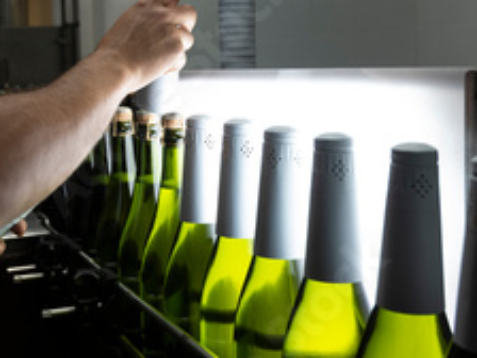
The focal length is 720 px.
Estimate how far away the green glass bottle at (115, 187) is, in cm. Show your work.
Opposite edges: (130, 109), (106, 267)
Actual span ≈ 25.0 cm
Span in pixels = sqrt((130 - 106)^2 + (267 - 109)^2) = 160 px
Distance = focal length * actual span / span in pixels = 720 * 25.0 / 160 = 112.5 cm
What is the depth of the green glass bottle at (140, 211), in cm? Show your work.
Opposite edges: (153, 114), (124, 328)
Actual span ≈ 30.3 cm
Span in pixels = sqrt((153 - 124)^2 + (328 - 114)^2) = 216 px
Distance = focal length * actual span / span in pixels = 720 * 30.3 / 216 = 101.0 cm
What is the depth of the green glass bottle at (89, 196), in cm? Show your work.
Opposite edges: (109, 127), (83, 247)
Actual span ≈ 20.7 cm
Span in pixels = sqrt((109 - 83)^2 + (247 - 127)^2) = 123 px
Distance = focal length * actual span / span in pixels = 720 * 20.7 / 123 = 121.2 cm
